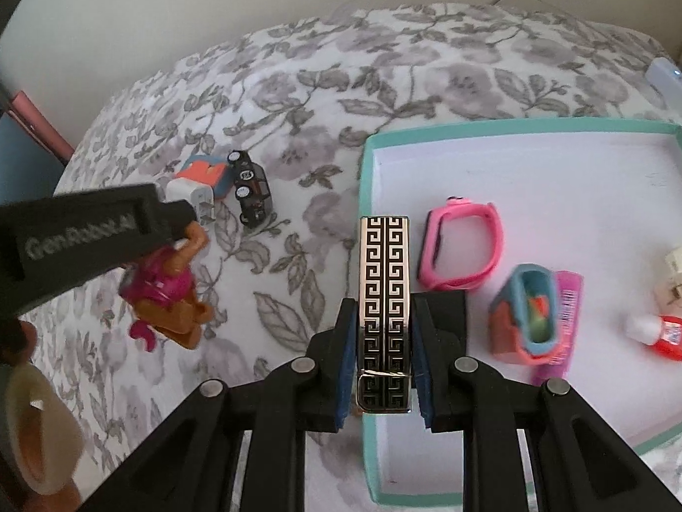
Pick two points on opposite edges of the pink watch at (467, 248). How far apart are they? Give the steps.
Actual size ≈ 4.7 cm
Edges: (423, 240), (501, 254)
Size in the image = sqrt((501 - 423)^2 + (254 - 240)^2) = 79 px
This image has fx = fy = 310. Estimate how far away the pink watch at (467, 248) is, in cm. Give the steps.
Distance = focal length * actual size / size in the image = 310 * 4.7 / 79 = 18.4 cm
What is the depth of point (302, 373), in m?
0.073
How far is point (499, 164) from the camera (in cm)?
21.1
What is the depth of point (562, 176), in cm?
19.7
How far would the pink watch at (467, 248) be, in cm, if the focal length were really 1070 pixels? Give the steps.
Distance = focal length * actual size / size in the image = 1070 * 4.7 / 79 = 63.7 cm
